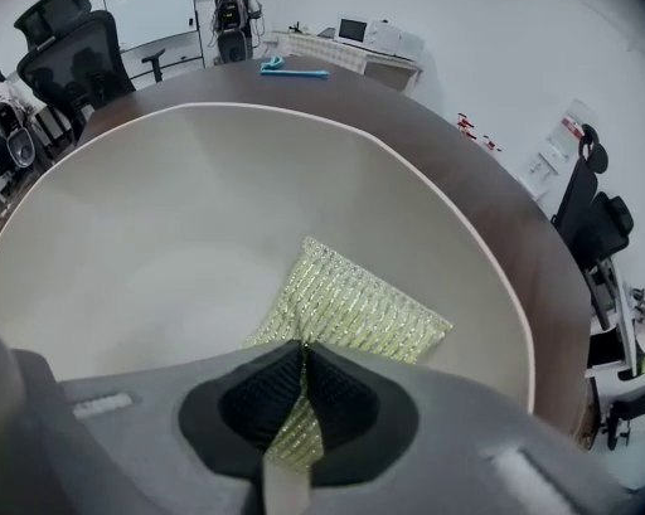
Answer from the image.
Query: the depth at the spot at pixel x=340, y=95?
1: 35.0 cm
2: 19.4 cm
Result: 1: 35.0 cm
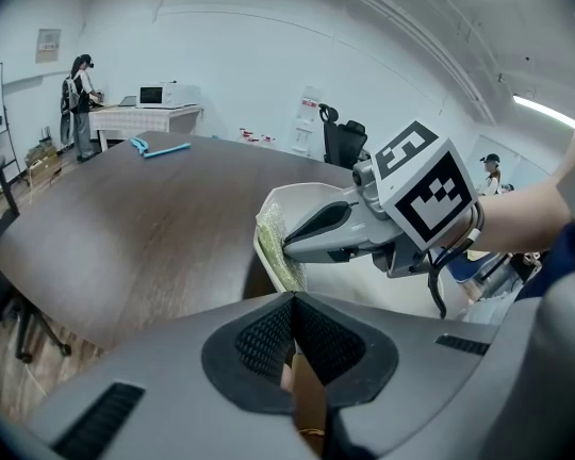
Query: the depth at the spot at pixel x=278, y=142?
1: 234.1 cm
2: 147.8 cm
Result: 1: 234.1 cm
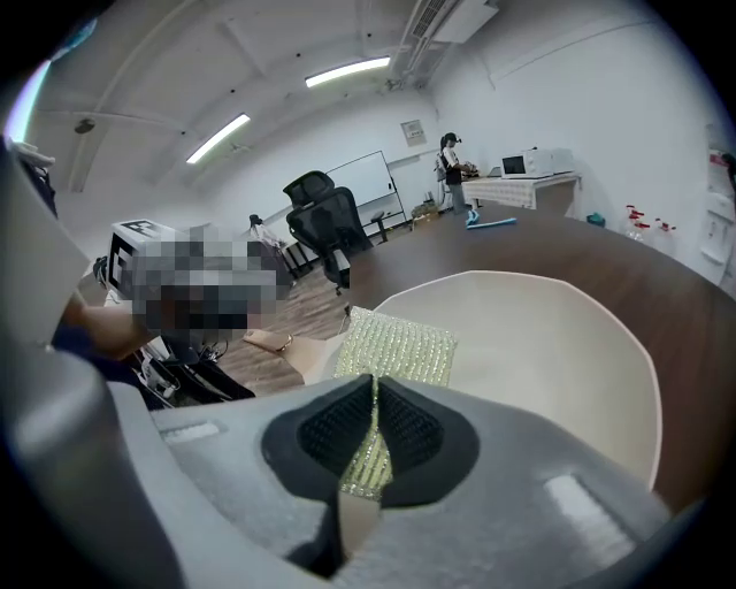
Query: the depth at the spot at pixel x=296, y=320?
1: 137.0 cm
2: 220.1 cm
3: 353.7 cm
4: 85.2 cm
Result: 2: 220.1 cm
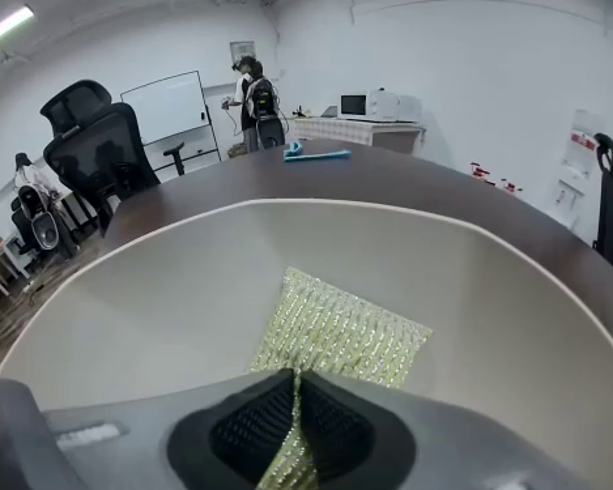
Query: the depth at the spot at pixel x=234, y=254?
1: 5.8 cm
2: 11.9 cm
3: 24.6 cm
Result: 2: 11.9 cm
